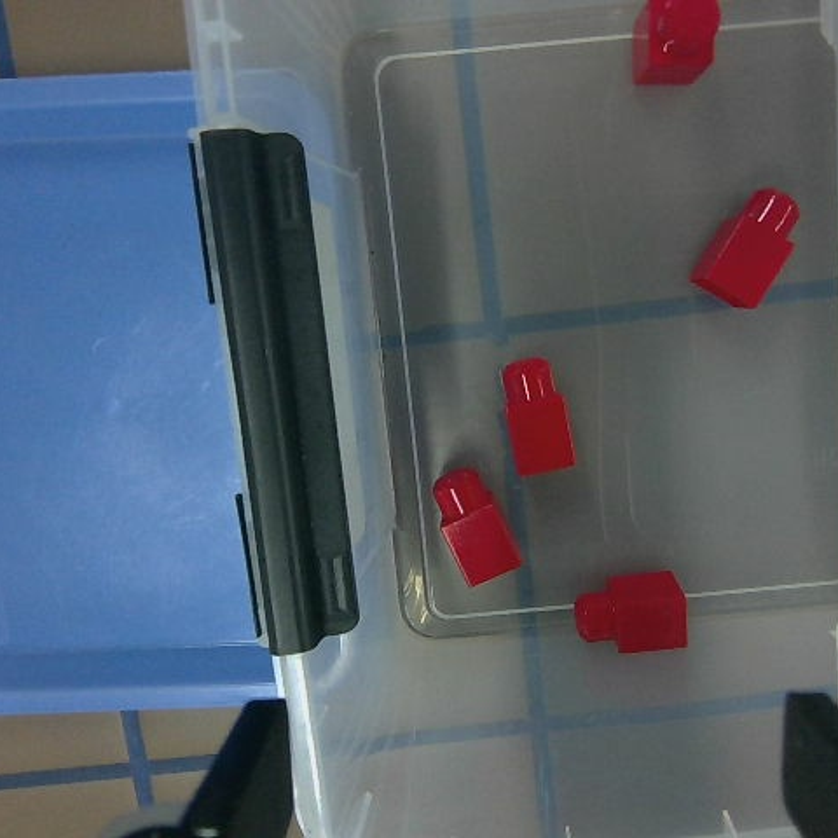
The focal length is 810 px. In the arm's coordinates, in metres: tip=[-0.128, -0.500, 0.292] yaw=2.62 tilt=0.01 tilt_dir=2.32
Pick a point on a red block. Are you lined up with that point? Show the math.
Red block: at (737, 269)
Spot straight below the gripper: (488, 465)
Error right in the picture ≈ 0.123 m
Error up in the picture ≈ 0.101 m
Picture right, in the arm's axes = (cos(yaw), sin(yaw)) = (cos(2.62), sin(2.62)) = (-0.867, 0.498)
Picture up, in the arm's axes = (-sin(yaw), cos(yaw)) = (-0.498, -0.867)
Move = error right × picture right + error up × picture up = 0.123 × (-0.867, 0.498) + 0.101 × (-0.498, -0.867) = (-0.157, -0.026) m
New position = tip + move = (-0.128, -0.500) + (-0.157, -0.026) = (-0.285, -0.526) m
Distance to move = √((-0.157)² + (-0.026)²) = 0.159 m
Lined up (within 0.02 m)? 0.159 ≥ 0.02, so no
